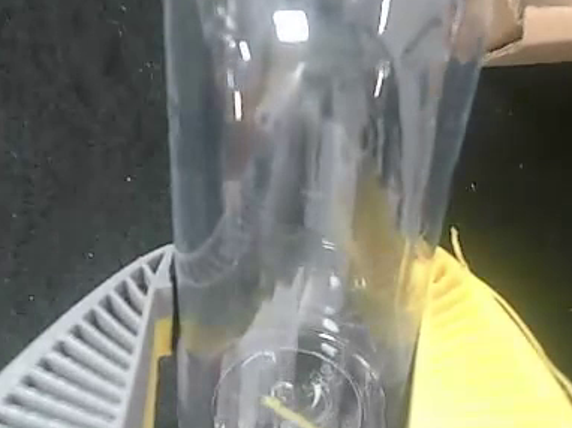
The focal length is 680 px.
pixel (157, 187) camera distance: 20.3 centimeters.
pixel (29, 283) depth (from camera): 20.7 centimeters.
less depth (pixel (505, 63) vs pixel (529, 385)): Pixel (529, 385).
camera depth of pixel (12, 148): 20.6 centimeters.
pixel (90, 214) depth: 20.5 centimeters.
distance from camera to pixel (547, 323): 19.4 centimeters.
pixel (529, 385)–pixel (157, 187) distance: 13.3 centimeters.
